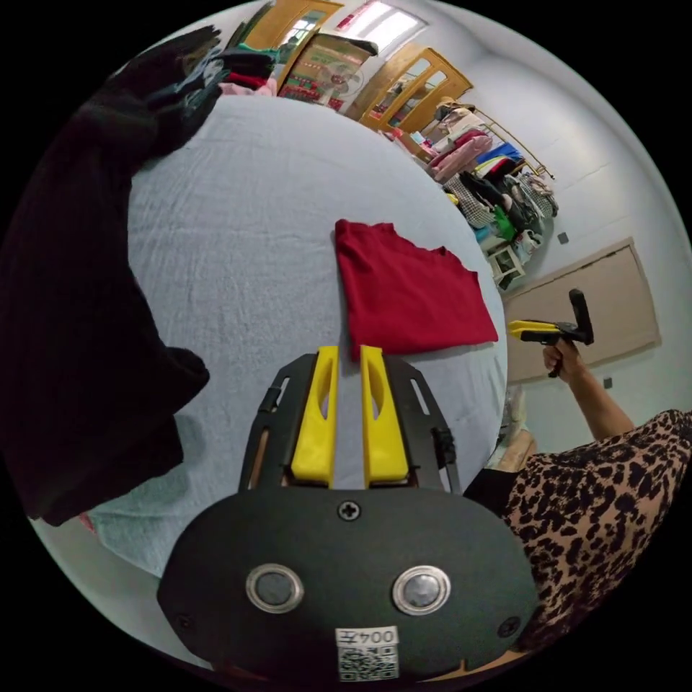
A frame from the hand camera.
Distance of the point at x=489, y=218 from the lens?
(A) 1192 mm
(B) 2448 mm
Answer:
(A)
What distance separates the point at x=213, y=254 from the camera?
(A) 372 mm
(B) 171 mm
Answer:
(B)
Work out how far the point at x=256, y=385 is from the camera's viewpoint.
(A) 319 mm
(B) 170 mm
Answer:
(B)
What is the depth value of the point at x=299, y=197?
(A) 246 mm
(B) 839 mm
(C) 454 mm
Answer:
(A)
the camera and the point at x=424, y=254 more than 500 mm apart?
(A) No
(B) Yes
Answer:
(A)
